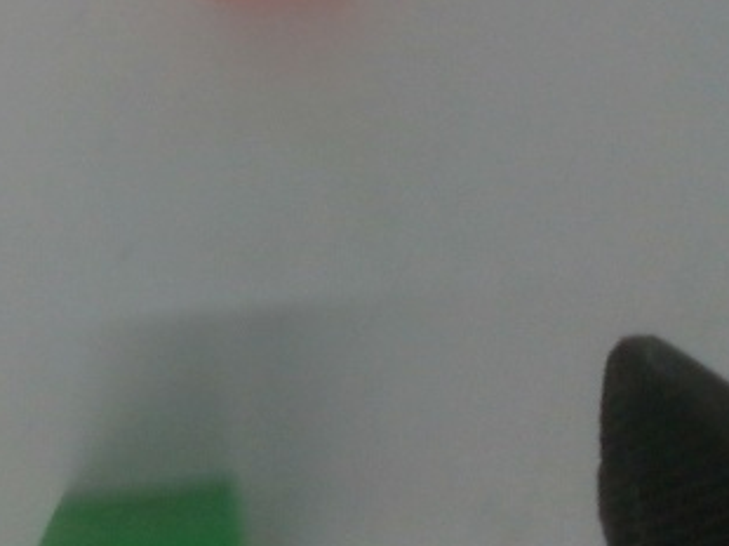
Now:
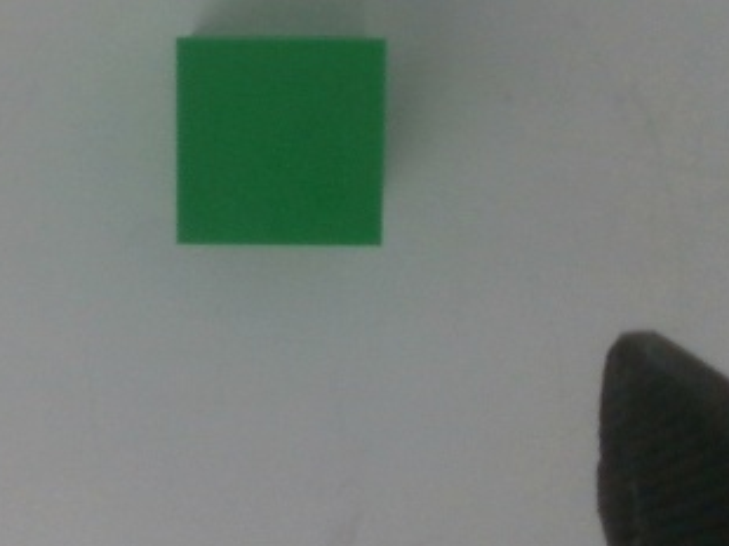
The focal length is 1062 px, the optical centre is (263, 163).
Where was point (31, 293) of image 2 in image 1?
out of view
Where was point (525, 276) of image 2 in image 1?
out of view
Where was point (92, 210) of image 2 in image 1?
out of view
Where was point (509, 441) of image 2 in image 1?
out of view
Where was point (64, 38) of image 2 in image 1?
out of view
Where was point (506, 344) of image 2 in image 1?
out of view
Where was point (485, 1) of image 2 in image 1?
[354, 429]
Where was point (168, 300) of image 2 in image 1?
out of view
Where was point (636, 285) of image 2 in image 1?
out of view
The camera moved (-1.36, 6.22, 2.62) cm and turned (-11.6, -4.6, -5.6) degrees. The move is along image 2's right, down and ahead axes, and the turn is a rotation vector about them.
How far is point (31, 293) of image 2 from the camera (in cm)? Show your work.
In image 1: out of view, so can't triangulate
Estimated depth ≈ 30.3 cm
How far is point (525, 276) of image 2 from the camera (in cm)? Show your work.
In image 1: out of view, so can't triangulate
Estimated depth ≈ 30.1 cm
